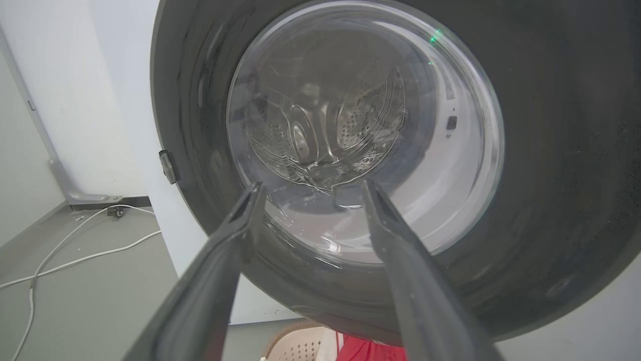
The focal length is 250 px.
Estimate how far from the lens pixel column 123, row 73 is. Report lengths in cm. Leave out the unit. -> 31.0
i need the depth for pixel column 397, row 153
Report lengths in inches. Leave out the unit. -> 17.5
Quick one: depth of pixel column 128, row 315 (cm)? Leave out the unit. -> 61.6
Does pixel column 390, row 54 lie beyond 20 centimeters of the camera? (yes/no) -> yes
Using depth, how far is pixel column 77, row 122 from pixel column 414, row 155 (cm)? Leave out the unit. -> 114.8
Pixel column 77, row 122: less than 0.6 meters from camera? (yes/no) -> no
